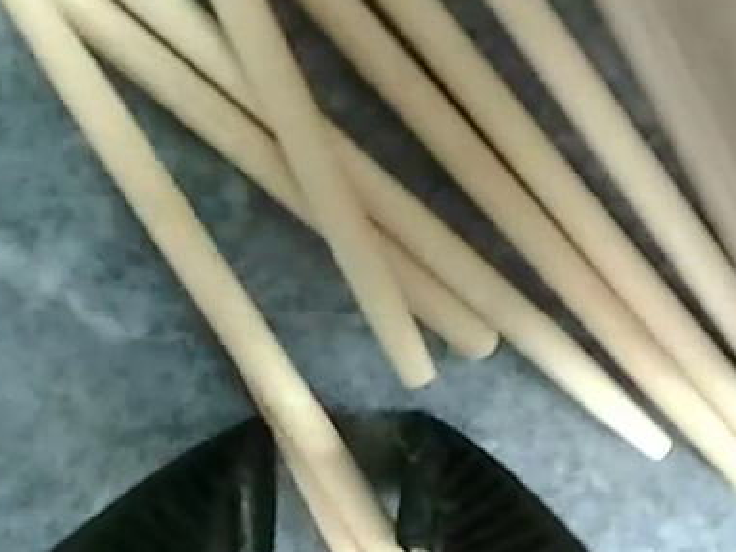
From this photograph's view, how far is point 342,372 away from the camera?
11.7 cm

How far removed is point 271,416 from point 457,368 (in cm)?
2.6

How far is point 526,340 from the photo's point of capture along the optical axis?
11.4cm

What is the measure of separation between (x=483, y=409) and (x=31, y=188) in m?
0.07

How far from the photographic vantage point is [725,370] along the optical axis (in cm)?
11.7

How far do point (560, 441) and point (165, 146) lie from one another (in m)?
0.07

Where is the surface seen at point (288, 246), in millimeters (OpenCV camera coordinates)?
(-10, -4, 112)

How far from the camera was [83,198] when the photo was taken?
10.8cm

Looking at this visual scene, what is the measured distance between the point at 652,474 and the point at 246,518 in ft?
0.19

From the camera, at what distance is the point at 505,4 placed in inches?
4.09

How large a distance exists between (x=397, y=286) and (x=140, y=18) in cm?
4.5

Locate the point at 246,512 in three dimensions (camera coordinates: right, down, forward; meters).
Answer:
(-0.015, 0.029, 0.106)

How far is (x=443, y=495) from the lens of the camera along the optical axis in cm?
10.6

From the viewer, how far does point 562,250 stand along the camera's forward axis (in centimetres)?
11.1

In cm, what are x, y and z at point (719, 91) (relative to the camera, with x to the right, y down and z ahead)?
(4.0, -2.1, 10.2)

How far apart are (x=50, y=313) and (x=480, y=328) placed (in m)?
0.06

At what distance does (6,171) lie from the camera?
0.11 m

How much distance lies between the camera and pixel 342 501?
0.385 feet
